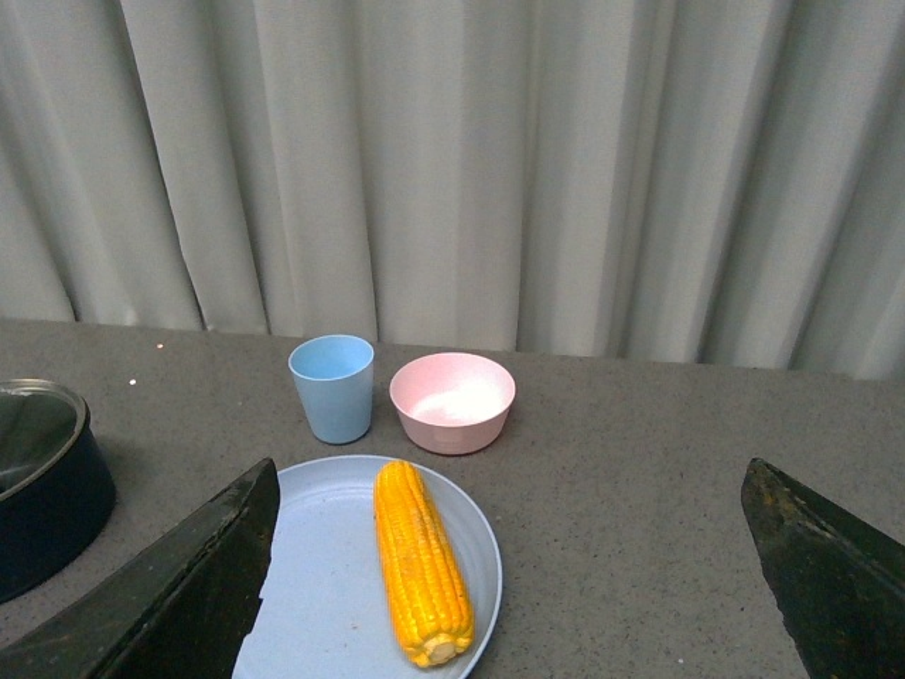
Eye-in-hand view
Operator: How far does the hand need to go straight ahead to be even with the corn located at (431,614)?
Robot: The corn located at (431,614): 132 millimeters.
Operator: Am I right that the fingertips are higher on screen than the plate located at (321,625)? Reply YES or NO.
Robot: YES.
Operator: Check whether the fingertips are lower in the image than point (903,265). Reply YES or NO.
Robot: YES.
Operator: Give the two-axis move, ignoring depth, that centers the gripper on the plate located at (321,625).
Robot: Move 96 millimeters to the left and 280 millimeters down to align with the plate located at (321,625).
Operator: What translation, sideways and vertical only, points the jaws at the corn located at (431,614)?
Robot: 21 millimeters to the left and 234 millimeters down to line up with the corn located at (431,614).
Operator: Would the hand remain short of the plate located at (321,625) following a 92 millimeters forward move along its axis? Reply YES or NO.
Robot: YES
